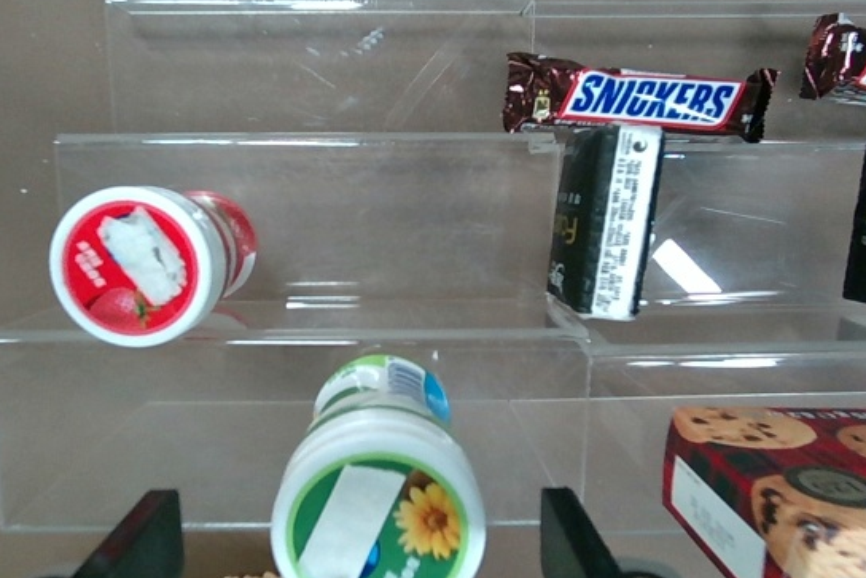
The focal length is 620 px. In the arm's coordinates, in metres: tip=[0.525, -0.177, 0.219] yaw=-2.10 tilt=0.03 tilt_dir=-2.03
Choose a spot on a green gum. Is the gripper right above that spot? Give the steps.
Green gum: pixel (381, 500)
Where the gripper would land: (363, 496)
Offset right in the image ≈ 0.004 m
Offset up in the image ≈ 0.000 m
Image right, in the arm's axes = (cos(yaw), sin(yaw)) = (cos(-2.10), sin(-2.10)) = (-0.505, -0.863)
Image up, in the arm's axes = (-sin(yaw), cos(yaw)) = (0.863, -0.505)
Move = offset right × image right + offset up × image up = 0.004 × (-0.505, -0.863) + 0.000 × (0.863, -0.505) = (-0.002, -0.003) m
Target = tip + move = (0.525, -0.177) + (-0.002, -0.003) = (0.523, -0.180) m
Distance to move = √((-0.002)² + (-0.003)²) = 0.004 m
Lined up (within 0.02 m)? 0.004 < 0.02, so yes
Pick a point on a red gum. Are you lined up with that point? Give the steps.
Red gum: pixel (142, 266)
Where the gripper would land: (363, 496)
Offset right in the image ≈ -0.074 m
Offset up in the image ≈ 0.055 m
Image right, in the arm's axes = (cos(yaw), sin(yaw)) = (cos(-2.10), sin(-2.10)) = (-0.505, -0.863)
Image up, in the arm's axes = (-sin(yaw), cos(yaw)) = (0.863, -0.505)
Move = offset right × image right + offset up × image up = -0.074 × (-0.505, -0.863) + 0.055 × (0.863, -0.505) = (0.085, 0.036) m
Target = tip + move = (0.525, -0.177) + (0.085, 0.036) = (0.610, -0.141) m
Distance to move = √(0.085² + 0.036²) = 0.092 m
Lined up (within 0.02 m)? 0.092 ≥ 0.02, so no
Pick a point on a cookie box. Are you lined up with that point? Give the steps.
Cookie box: pixel (793, 500)
Where the gripper would land: (363, 496)
Offset right in the image ≈ 0.120 m
Offset up in the image ≈ -0.011 m
Image right, in the arm's axes = (cos(yaw), sin(yaw)) = (cos(-2.10), sin(-2.10)) = (-0.505, -0.863)
Image up, in the arm's axes = (-sin(yaw), cos(yaw)) = (0.863, -0.505)
Move = offset right × image right + offset up × image up = 0.120 × (-0.505, -0.863) + (-0.011) × (0.863, -0.505) = (-0.070, -0.098) m
Target = tip + move = (0.525, -0.177) + (-0.070, -0.098) = (0.455, -0.275) m
Distance to move = √((-0.070)² + (-0.098)²) = 0.120 m
Lined up (within 0.02 m)? 0.120 ≥ 0.02, so no
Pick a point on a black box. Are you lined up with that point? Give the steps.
Black box: pixel (602, 222)
Where the gripper would land: (363, 496)
Offset right in the image ≈ 0.090 m
Offset up in the image ≈ 0.066 m
Image right, in the arm's axes = (cos(yaw), sin(yaw)) = (cos(-2.10), sin(-2.10)) = (-0.505, -0.863)
Image up, in the arm's axes = (-sin(yaw), cos(yaw)) = (0.863, -0.505)
Move = offset right × image right + offset up × image up = 0.090 × (-0.505, -0.863) + 0.066 × (0.863, -0.505) = (0.012, -0.111) m
Target = tip + move = (0.525, -0.177) + (0.012, -0.111) = (0.537, -0.288) m
Distance to move = √(0.012² + (-0.111)²) = 0.112 m
Lined up (within 0.02 m)? 0.112 ≥ 0.02, so no
